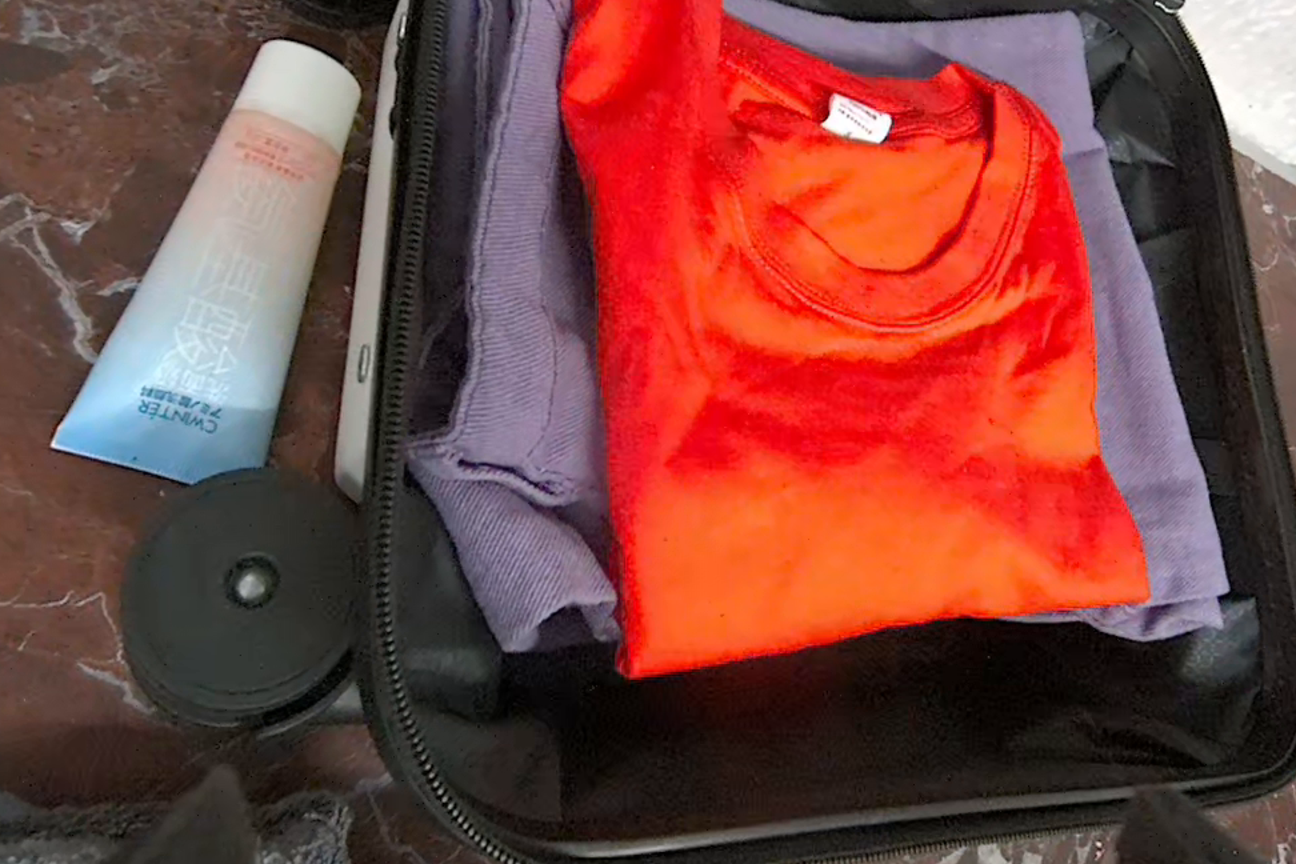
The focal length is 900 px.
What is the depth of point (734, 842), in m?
0.217
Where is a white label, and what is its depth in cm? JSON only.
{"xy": [866, 124], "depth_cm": 33.9}
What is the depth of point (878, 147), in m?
0.340
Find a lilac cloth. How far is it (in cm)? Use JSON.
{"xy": [1026, 52], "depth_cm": 41.8}
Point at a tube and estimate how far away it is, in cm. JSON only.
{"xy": [182, 391], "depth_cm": 26.2}
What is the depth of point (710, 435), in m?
0.263
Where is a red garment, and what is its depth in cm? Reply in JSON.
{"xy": [839, 296], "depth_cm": 32.2}
